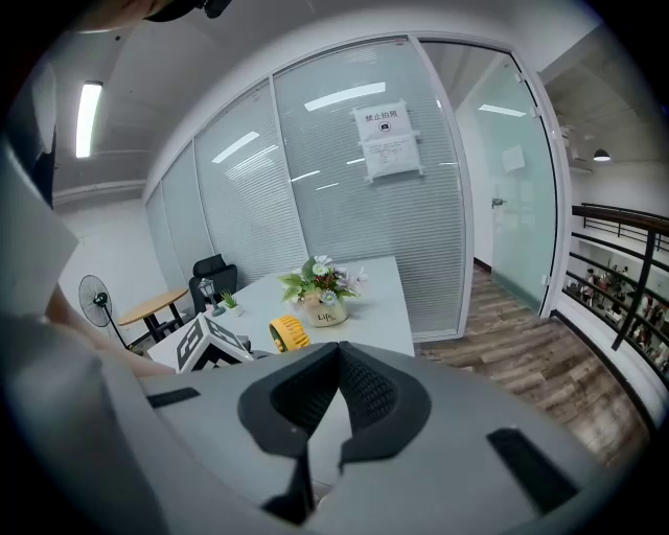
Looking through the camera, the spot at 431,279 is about 96.5 centimetres away.
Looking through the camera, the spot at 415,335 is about 111.8 centimetres away.
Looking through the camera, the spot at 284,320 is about 21.6 centimetres away.
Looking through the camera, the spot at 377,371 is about 6.7 centimetres away.
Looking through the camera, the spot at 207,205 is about 127.2 centimetres away.
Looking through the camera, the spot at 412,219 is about 88.9 centimetres away.
